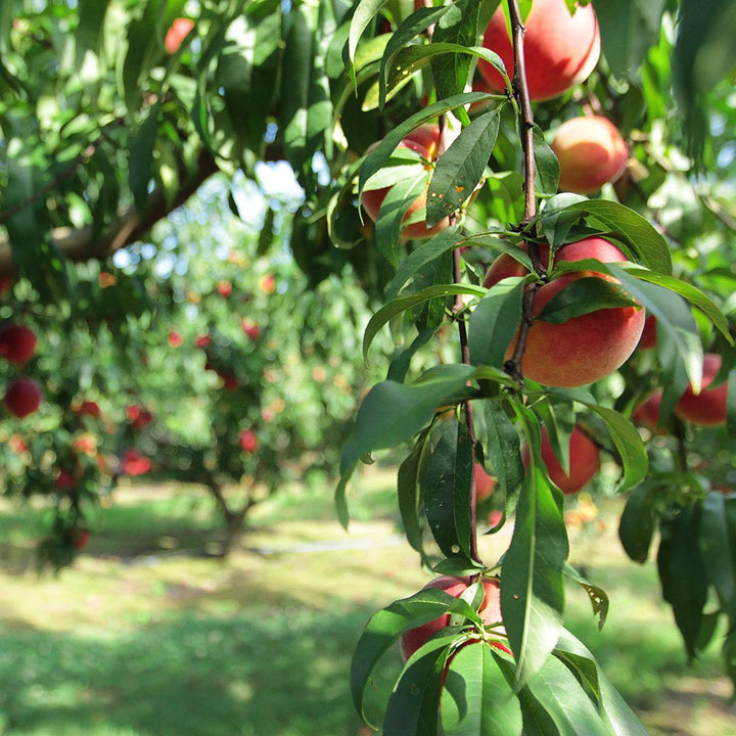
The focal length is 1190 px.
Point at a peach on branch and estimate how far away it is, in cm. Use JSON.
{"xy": [578, 333], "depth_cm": 62.9}
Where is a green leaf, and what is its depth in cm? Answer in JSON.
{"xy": [534, 569], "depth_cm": 52.8}
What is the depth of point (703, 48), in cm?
42.7
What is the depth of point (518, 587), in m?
0.520
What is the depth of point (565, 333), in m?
0.629
